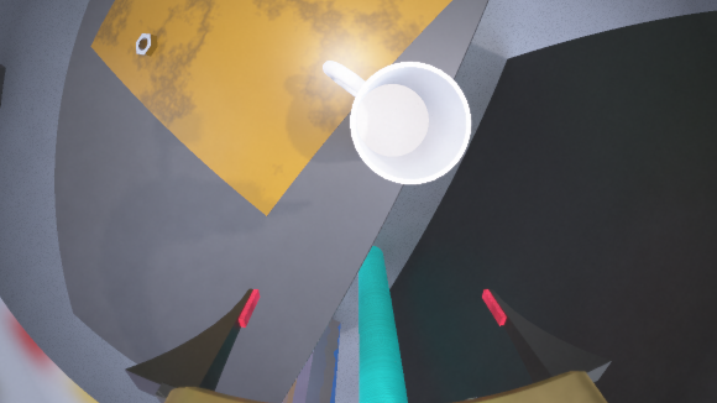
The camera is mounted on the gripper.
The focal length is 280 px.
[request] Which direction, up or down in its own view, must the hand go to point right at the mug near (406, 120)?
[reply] up
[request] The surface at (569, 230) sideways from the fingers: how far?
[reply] right by 33.5 centimetres
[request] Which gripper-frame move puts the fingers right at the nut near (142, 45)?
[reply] left by 26.8 centimetres, then up by 18.4 centimetres, then forward by 17.5 centimetres
